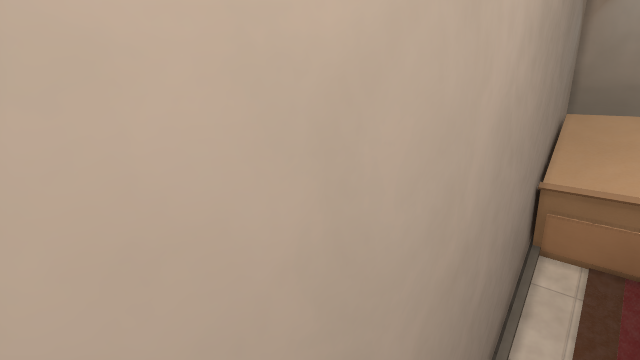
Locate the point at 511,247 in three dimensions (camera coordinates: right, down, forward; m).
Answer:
(0.782, 0.276, 1.251)

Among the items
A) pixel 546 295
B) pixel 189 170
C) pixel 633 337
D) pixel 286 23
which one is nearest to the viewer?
pixel 189 170

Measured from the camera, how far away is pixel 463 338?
0.850 meters

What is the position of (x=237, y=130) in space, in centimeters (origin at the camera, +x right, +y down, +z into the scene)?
(-5.1, -3.0, 18.8)

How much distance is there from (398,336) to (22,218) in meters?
0.473

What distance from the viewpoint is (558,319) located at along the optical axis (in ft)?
4.956

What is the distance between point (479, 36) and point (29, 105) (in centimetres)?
55.6

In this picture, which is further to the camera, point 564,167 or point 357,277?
point 564,167

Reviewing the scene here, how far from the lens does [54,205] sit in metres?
0.129

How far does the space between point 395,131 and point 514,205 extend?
98.8 centimetres

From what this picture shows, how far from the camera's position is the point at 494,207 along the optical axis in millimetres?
833

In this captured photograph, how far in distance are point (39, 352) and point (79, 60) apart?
128 millimetres

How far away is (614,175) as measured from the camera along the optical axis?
142.9cm

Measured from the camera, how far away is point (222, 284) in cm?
20.2

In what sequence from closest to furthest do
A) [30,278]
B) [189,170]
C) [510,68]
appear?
[30,278]
[189,170]
[510,68]

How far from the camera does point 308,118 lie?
23.3 cm

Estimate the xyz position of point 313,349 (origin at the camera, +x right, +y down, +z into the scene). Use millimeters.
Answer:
(-6, 164, 297)

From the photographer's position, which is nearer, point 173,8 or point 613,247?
point 173,8

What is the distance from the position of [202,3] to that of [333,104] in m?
0.121

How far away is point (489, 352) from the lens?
1354 millimetres

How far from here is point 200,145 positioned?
17.2cm

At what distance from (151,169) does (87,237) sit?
0.041 metres

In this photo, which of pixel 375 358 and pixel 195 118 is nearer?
pixel 195 118
